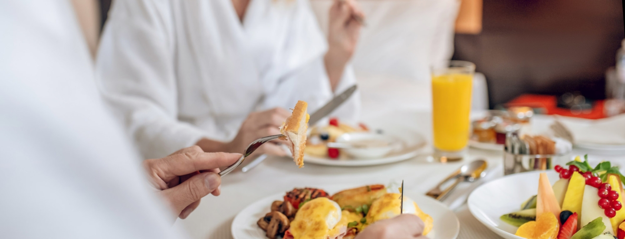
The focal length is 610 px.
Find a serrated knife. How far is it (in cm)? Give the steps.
Pixel: (314, 119)
Edge pixels: (244, 171), (357, 86)
Size in the image = √((357 - 244)² + (171 - 86)²) = 141 px
Real size ≈ 22.7 cm
Distance = focal length × real size / size in the image = 610 × 22.7 / 141 = 98.2 cm
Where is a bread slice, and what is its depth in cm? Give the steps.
Pixel: (297, 132)
Edge pixels: (297, 165), (298, 100)
Size in the image = √((298 - 297)² + (165 - 100)²) = 65 px
Real size ≈ 7.0 cm
Distance = focal length × real size / size in the image = 610 × 7.0 / 65 = 65.7 cm
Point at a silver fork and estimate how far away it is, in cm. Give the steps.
Pixel: (248, 152)
Edge pixels: (219, 175), (281, 134)
Size in the image = √((281 - 219)² + (175 - 134)²) = 74 px
Real size ≈ 8.3 cm
Distance = focal length × real size / size in the image = 610 × 8.3 / 74 = 68.4 cm
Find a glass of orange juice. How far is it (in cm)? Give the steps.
Pixel: (452, 108)
Edge pixels: (448, 160), (454, 60)
Size in the image = √((454 - 448)² + (160 - 60)²) = 100 px
Real size ≈ 17.1 cm
Distance = focal length × real size / size in the image = 610 × 17.1 / 100 = 104.3 cm
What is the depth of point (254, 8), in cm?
137.0
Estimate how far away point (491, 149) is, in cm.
106.7
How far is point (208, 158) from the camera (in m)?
0.669
